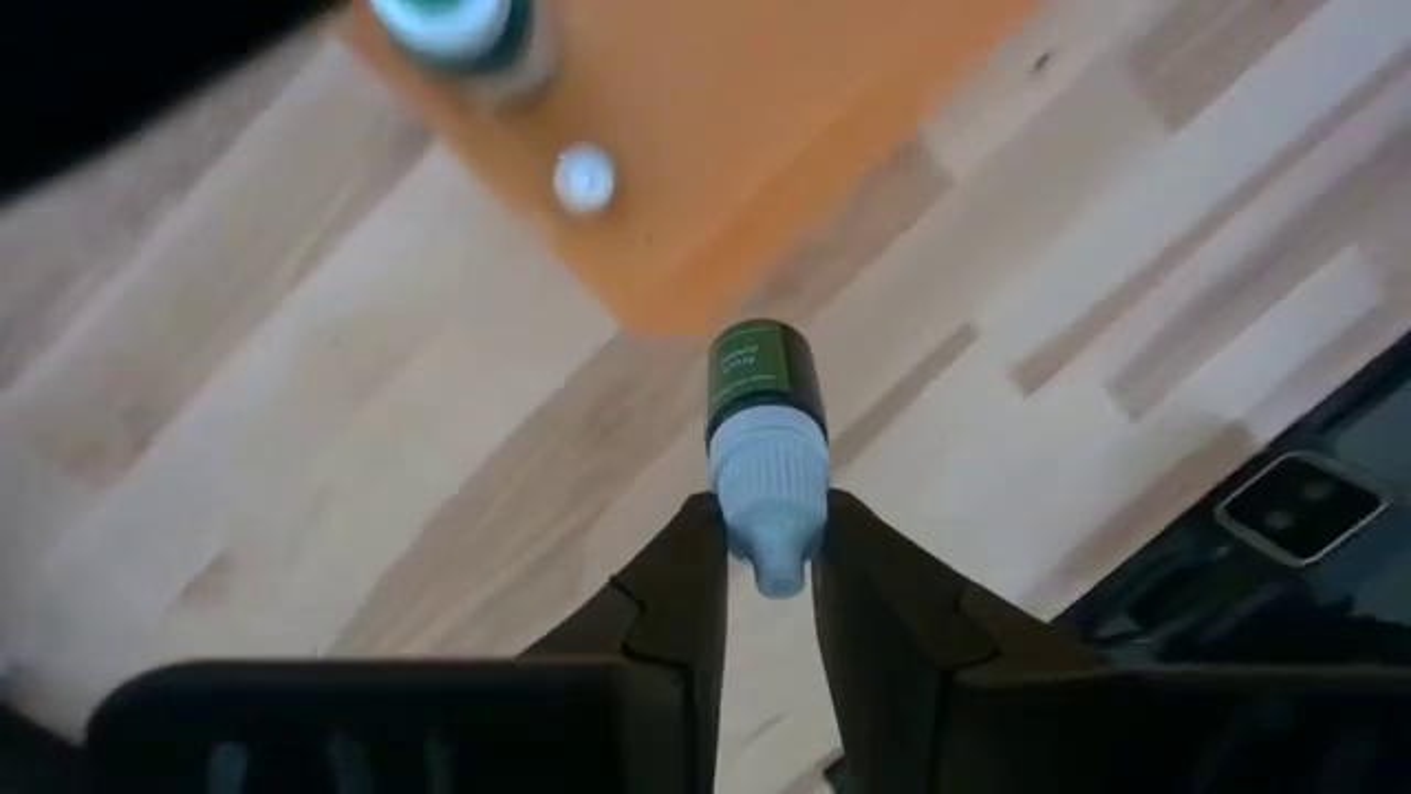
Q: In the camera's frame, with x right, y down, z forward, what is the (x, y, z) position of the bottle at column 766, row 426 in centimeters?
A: (0.8, 0.3, 10.5)
